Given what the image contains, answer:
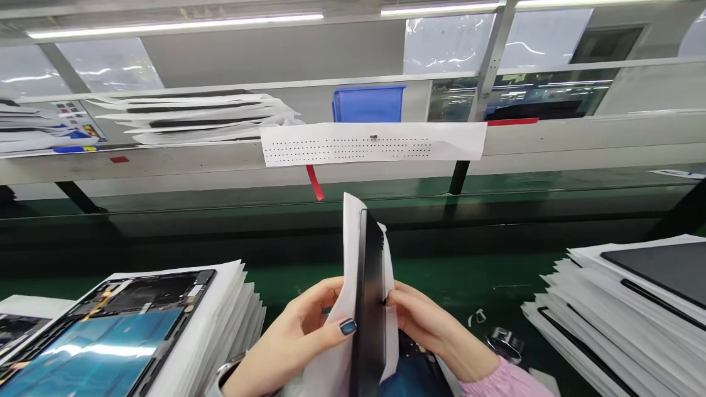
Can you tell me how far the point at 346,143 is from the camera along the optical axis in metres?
0.252

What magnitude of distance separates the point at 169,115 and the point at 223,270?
30.1 centimetres

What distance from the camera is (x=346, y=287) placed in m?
0.175

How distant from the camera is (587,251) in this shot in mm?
296

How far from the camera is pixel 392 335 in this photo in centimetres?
28.2

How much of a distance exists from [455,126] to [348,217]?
21.0cm

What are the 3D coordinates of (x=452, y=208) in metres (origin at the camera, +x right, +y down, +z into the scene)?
(0.572, 0.083, 1.156)

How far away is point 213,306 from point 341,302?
7.63 inches

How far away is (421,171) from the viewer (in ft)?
4.261

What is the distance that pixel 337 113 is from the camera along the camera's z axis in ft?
1.909

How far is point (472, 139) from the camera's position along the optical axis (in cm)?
26.7

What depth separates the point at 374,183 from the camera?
1.759m

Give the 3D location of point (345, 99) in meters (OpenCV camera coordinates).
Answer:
(-0.024, -0.374, 0.561)

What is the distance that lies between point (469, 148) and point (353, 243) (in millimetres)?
228

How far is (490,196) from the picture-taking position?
1092mm

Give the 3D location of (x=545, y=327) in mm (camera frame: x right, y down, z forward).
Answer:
(346, 309, 365)

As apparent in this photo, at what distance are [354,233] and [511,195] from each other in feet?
3.910

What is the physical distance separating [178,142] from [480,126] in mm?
400
